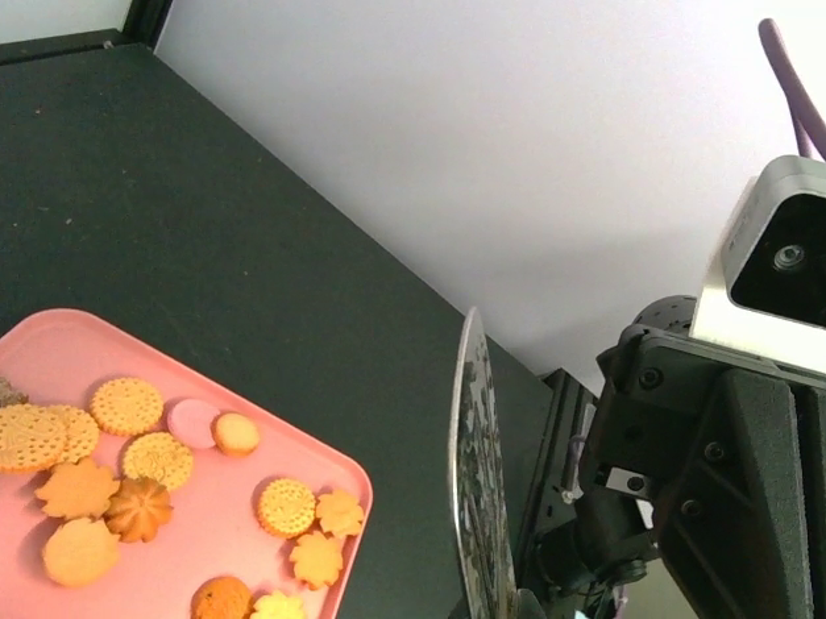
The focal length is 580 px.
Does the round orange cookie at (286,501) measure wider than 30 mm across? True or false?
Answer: True.
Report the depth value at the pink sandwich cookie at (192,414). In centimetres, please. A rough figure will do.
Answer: 46 cm.
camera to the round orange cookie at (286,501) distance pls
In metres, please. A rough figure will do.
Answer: 0.46 m.
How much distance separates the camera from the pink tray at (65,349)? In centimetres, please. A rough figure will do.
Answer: 43 cm.
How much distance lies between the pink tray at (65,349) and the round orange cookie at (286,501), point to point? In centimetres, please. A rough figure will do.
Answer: 20 cm.
